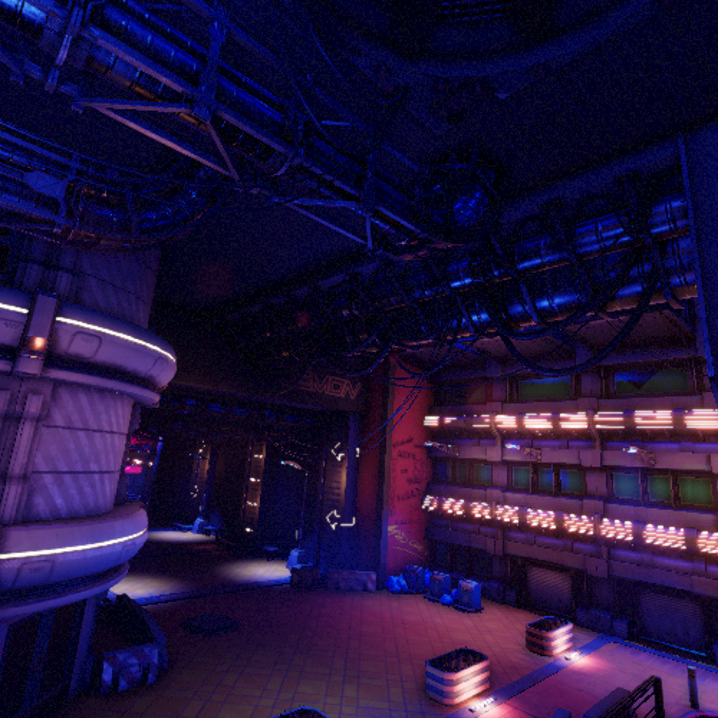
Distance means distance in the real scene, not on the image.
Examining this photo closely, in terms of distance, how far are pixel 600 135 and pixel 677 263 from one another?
11.3 ft

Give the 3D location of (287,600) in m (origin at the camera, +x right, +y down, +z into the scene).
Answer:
(-3.27, 11.07, 21.55)

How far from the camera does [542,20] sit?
18.1ft

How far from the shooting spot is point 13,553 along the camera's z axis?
891 cm

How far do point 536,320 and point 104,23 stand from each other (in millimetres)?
11056

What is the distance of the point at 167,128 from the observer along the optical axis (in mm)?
9129

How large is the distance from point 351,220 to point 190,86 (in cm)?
778

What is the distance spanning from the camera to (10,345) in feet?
30.6

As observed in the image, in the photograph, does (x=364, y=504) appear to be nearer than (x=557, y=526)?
No

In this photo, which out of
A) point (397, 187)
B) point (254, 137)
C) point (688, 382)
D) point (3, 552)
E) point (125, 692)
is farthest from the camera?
point (688, 382)

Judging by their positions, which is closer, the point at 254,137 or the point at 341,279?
the point at 254,137

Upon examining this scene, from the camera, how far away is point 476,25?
5889mm

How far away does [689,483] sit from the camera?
64.5 ft

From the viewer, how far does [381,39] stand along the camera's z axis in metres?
5.92

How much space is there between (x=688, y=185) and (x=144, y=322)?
522 inches

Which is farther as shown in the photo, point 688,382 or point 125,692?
point 688,382

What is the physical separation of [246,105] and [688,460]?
2163cm

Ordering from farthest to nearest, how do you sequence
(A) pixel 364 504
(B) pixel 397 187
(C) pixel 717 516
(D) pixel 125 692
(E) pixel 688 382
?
(A) pixel 364 504 → (E) pixel 688 382 → (C) pixel 717 516 → (D) pixel 125 692 → (B) pixel 397 187

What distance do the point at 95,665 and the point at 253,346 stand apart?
12705 millimetres

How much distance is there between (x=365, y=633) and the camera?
18.2 m

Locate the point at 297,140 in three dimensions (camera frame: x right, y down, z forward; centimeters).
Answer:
(-78, -279, 573)

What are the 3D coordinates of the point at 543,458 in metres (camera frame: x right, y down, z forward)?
(9.34, 5.00, 23.57)

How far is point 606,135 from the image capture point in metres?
8.57
